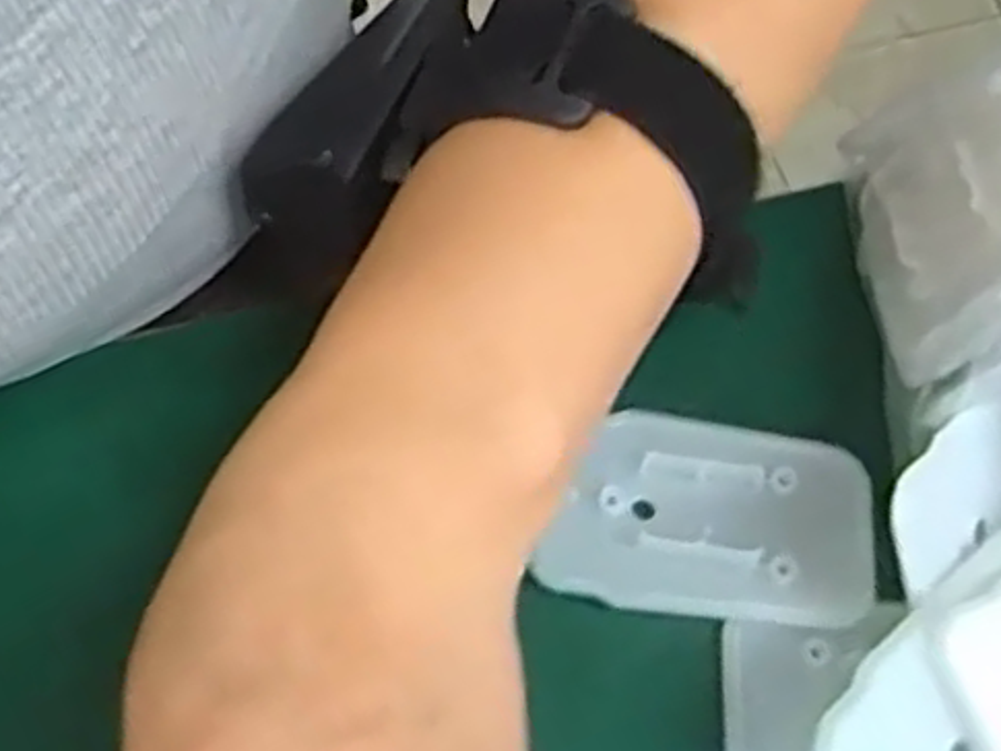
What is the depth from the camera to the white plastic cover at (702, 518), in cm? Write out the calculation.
Edges: (538, 542), (876, 599)
Physical size across the line of sight ~ 7.2 cm
Size in the image = sqrt((876 - 538)**2 + (599 - 542)**2) = 343 px
Focal length ~ 1250 px
Depth = focal length * physical size / size in the image = 1250 * 7.2 / 343 = 26.2 cm
